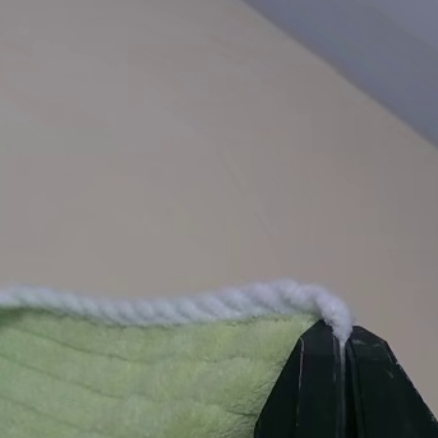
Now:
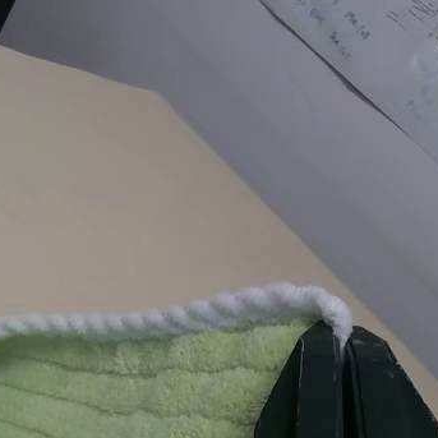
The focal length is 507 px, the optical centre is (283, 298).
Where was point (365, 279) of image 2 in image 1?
[422, 97]
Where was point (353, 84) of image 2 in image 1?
out of view
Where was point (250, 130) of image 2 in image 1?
out of view
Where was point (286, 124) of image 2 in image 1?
out of view
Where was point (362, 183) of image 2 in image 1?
out of view
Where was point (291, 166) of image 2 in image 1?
out of view
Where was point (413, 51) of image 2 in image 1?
out of view
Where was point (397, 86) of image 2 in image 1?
out of view
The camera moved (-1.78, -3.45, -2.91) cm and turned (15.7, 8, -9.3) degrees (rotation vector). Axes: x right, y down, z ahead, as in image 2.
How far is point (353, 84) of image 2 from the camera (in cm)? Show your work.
Match in image 1: out of view, so can't triangulate
Depth by eye: about 117.8 cm
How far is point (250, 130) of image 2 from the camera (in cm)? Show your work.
Match in image 1: out of view, so can't triangulate
Depth by eye: about 131.4 cm
